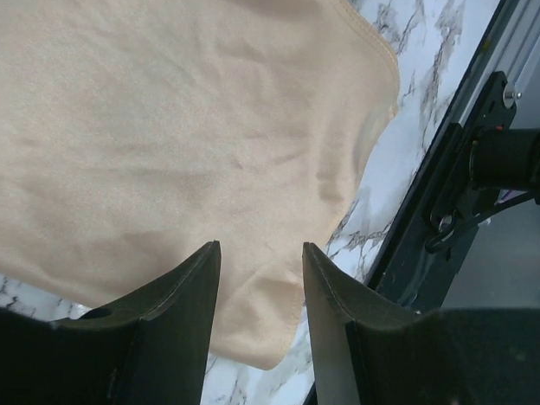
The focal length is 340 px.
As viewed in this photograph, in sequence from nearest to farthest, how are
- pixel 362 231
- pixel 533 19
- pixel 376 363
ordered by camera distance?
pixel 376 363 < pixel 362 231 < pixel 533 19

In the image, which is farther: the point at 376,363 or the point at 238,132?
the point at 238,132

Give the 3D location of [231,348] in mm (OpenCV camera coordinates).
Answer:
(-25, 94, 216)

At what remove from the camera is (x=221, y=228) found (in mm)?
209

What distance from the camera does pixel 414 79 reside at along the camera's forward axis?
0.30 metres

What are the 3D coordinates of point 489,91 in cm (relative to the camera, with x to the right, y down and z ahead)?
(24.1, -12.2, 36.7)

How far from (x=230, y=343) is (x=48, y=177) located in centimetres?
14.1

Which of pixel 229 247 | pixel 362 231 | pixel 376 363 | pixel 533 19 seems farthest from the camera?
pixel 533 19

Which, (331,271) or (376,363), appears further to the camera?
(331,271)

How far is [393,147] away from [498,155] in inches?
4.83

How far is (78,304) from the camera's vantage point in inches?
6.69

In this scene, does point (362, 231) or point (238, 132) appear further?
point (362, 231)

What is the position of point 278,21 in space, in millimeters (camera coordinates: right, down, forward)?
(5, -113, 212)

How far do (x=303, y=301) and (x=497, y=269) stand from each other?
0.35 meters

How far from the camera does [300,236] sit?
9.71 inches

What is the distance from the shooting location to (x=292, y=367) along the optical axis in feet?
0.87

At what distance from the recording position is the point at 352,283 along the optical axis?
9.6 cm

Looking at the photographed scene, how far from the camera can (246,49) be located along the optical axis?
0.664ft

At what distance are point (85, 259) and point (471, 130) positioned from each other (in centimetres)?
37.4

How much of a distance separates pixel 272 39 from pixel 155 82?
0.264 ft

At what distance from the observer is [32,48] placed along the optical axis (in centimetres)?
14.6

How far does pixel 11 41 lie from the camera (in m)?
0.14

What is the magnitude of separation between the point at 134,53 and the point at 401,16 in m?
0.22
